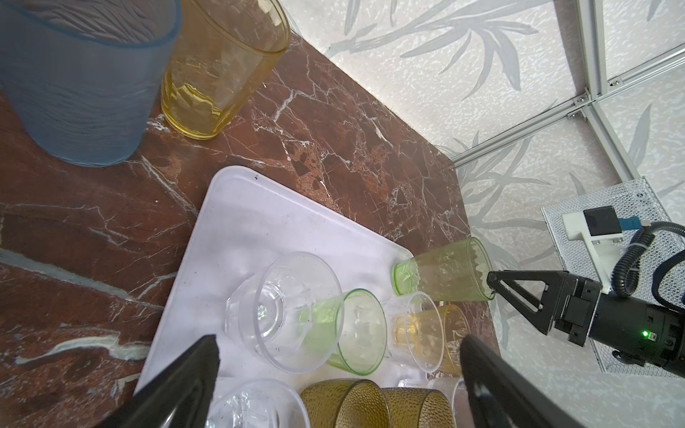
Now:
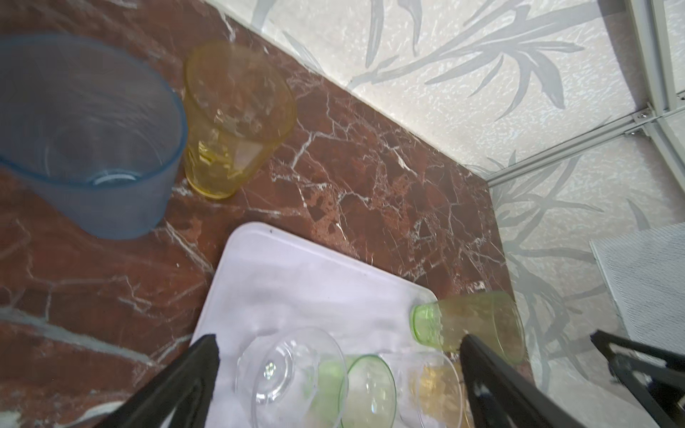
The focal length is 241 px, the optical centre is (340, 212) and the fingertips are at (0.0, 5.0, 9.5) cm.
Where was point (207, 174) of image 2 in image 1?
[186, 110]
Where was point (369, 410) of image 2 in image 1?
[359, 346]
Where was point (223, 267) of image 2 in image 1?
[206, 208]
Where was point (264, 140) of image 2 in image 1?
[261, 48]
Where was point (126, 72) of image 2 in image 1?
out of view
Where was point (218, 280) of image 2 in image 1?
[202, 221]
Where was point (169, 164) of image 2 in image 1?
[162, 42]
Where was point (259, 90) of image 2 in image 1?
[252, 8]
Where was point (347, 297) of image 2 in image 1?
[333, 251]
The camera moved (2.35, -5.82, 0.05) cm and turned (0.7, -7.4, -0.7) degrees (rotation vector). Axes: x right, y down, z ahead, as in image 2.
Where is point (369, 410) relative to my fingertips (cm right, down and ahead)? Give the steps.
Match in image 1: (359, 346)
Lens distortion: small
Without the rotation = (359, 346) rotated by (-0.7, 7.4, 0.7) degrees = (389, 353)
Shift in y = 353 - 410 = -57 px
Pixels from centre = 353 - 212 = 141 px
Depth = (focal length * move down - pixels from centre * move ahead) / shift = (241 * (-5.82) - 141 * 0.05) / (-57) = (-1402.62 - 7.05) / (-57) = -1409.67 / (-57) = 24.7 cm
Right of the camera ≈ 3.0 cm
Down from the camera ≈ 19.1 cm
From the fingertips = (right, down, depth) - fingertips = (3.0, 19.1, 24.7) - (0.0, 5.0, 9.5) = (3.0, 14.1, 15.2) cm
Would the fingertips close on that exact spot? no
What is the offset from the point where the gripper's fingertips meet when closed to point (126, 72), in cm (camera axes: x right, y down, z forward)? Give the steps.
Match in image 1: out of view, so can't triangulate
Depth by eye ≈ 14.6 cm
Right of the camera ≈ -13.1 cm
Down from the camera ≈ -8.0 cm
From the fingertips = (right, down, depth) - fingertips = (-13.1, -8.0, 14.6) - (0.0, 5.0, 9.5) = (-13.1, -13.0, 5.1) cm
Would the fingertips close on that exact spot? no
